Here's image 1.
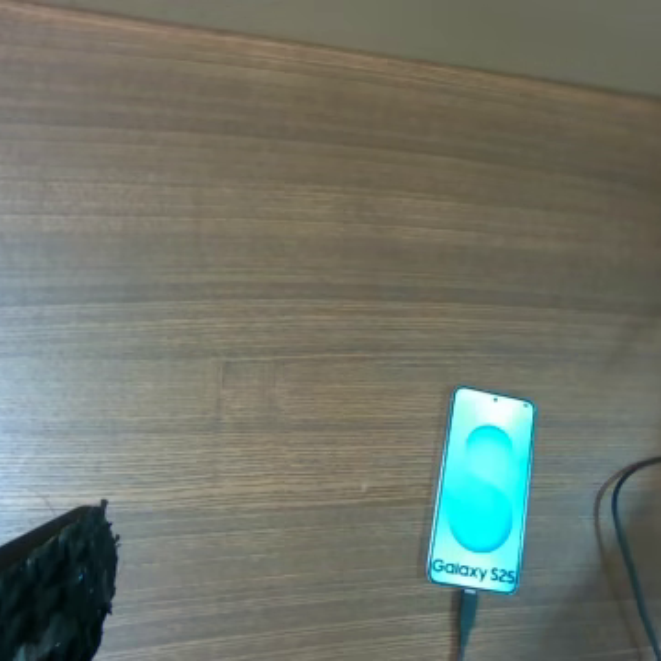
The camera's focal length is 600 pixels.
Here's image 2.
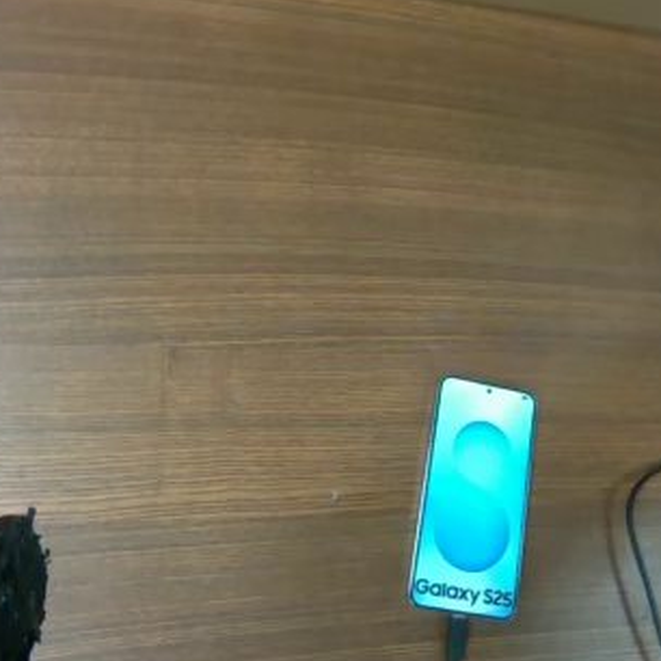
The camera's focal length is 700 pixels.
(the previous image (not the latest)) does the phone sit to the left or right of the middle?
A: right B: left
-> A
